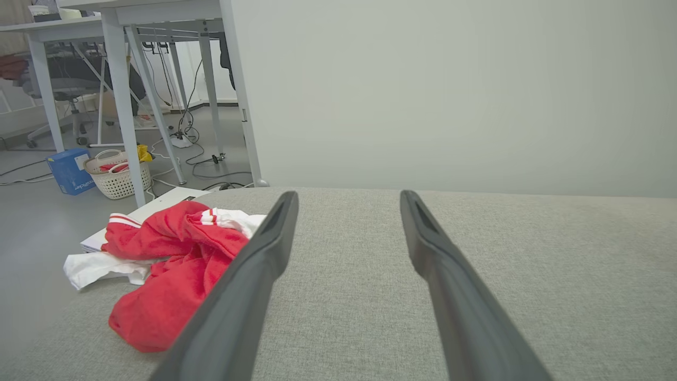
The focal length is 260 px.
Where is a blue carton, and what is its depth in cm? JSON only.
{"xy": [66, 162], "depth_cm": 118.9}
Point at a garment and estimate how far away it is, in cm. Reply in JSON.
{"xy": [186, 233], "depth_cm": 23.7}
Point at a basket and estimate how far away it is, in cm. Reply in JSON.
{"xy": [113, 183], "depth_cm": 115.9}
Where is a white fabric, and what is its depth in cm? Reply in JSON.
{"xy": [92, 266], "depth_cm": 31.0}
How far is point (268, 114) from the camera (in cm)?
68.0
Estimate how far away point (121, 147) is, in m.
1.840
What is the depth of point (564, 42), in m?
0.491
